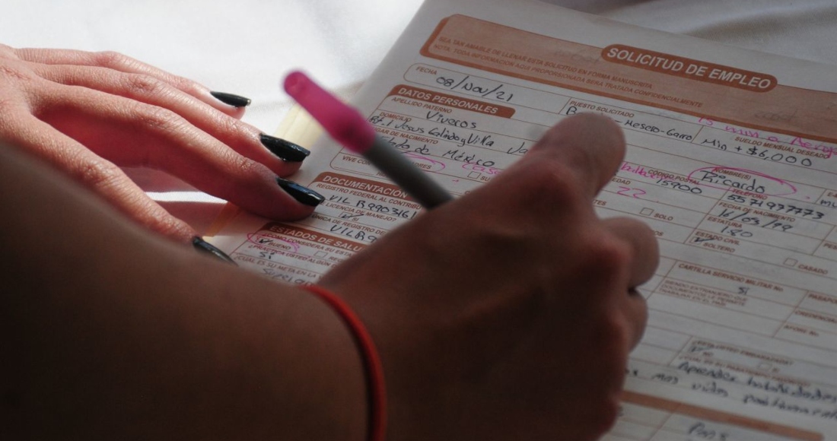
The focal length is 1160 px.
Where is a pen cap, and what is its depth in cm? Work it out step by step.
Position in the image: (331, 113)
Endpoints: (286, 76), (370, 146)
Apparent size = √((370 - 286)² + (146 - 76)²) = 109 px
Real size ≈ 3.6 cm
Depth = focal length × real size / apparent size = 1160 × 3.6 / 109 = 38.3 cm
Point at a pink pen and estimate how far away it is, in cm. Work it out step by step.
Position in the image: (363, 139)
Endpoints: (286, 77), (442, 202)
Apparent size = √((442 - 286)² + (202 - 77)²) = 200 px
Real size ≈ 6.7 cm
Depth = focal length × real size / apparent size = 1160 × 6.7 / 200 = 38.9 cm
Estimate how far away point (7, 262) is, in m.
0.323
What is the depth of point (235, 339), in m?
0.348
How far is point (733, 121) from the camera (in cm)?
53.0
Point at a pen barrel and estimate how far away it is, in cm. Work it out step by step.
Position in the image: (406, 174)
Endpoints: (370, 147), (443, 202)
Apparent size = √((443 - 370)² + (202 - 147)²) = 91 px
Real size ≈ 3.2 cm
Depth = focal length × real size / apparent size = 1160 × 3.2 / 91 = 40.8 cm
